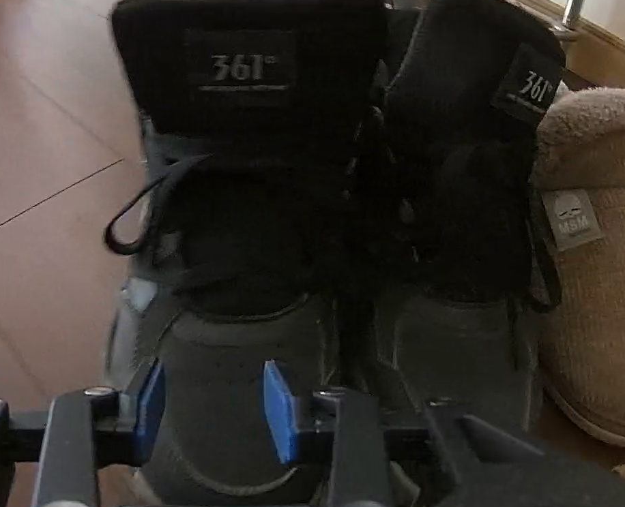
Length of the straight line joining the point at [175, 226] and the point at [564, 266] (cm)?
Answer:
20.3 cm
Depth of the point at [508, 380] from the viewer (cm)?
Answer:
19.6 cm
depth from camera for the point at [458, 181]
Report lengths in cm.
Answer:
20.1 cm
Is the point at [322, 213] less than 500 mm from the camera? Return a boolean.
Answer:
True
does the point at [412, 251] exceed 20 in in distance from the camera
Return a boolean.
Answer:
False
